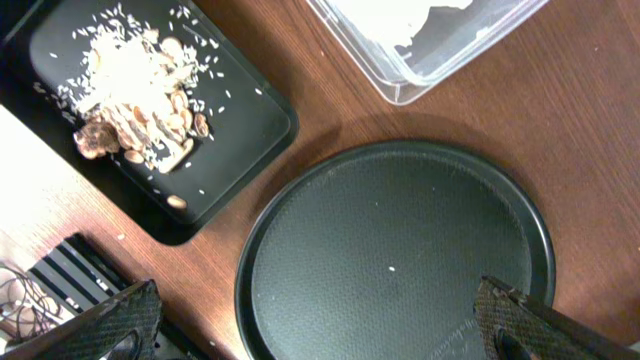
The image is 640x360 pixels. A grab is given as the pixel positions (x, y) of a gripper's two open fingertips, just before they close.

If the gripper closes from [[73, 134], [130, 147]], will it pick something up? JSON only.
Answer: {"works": true}

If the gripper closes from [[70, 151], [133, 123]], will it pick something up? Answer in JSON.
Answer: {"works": false, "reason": "blocked"}

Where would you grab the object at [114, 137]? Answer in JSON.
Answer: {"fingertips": [[75, 110], [131, 168]]}

